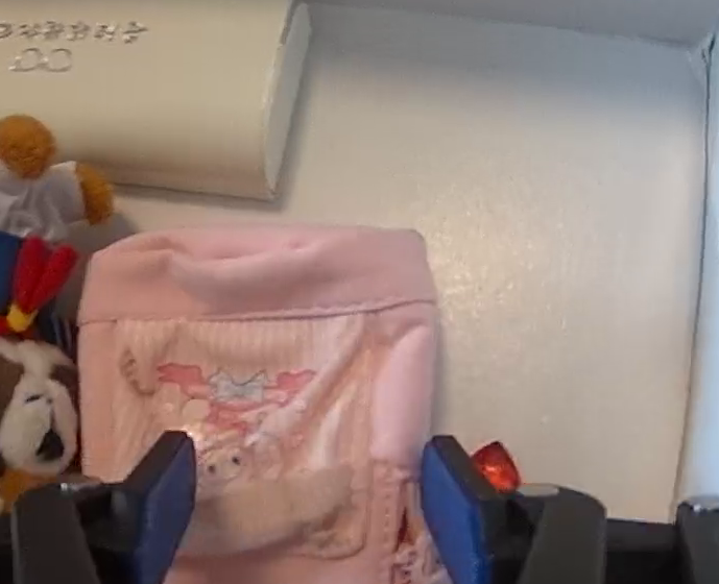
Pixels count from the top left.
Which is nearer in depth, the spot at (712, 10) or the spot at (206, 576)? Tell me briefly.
The spot at (206, 576) is the nearer one.
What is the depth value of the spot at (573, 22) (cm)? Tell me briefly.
The camera is 22.2 centimeters from the spot at (573, 22).
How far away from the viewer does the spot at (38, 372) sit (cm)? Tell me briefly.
Depth: 17.5 centimeters.
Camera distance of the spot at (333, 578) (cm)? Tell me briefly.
Its depth is about 16.5 centimeters.
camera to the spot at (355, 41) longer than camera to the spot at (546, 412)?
yes
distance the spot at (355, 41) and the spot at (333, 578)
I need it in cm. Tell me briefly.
Close to 15.7 centimeters.
